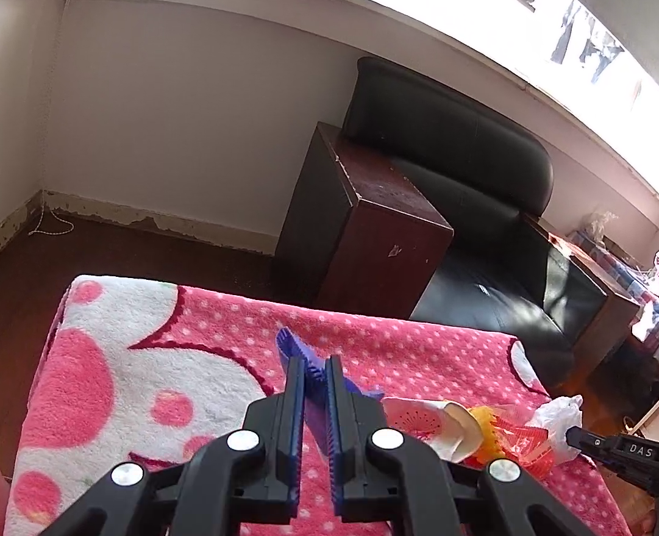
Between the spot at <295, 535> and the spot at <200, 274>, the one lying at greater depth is the spot at <200, 274>.
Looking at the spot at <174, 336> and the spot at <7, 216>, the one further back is the spot at <7, 216>.
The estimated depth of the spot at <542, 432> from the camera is 25.2 centimetres.
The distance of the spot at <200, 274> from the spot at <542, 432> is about 112.4 centimetres.
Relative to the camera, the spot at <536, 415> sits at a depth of 29.3 centimetres.
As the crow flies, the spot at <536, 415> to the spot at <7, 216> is 143.8 centimetres.
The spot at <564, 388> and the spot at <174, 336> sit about 107.8 centimetres from each other.
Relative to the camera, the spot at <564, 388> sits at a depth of 91.4 centimetres.
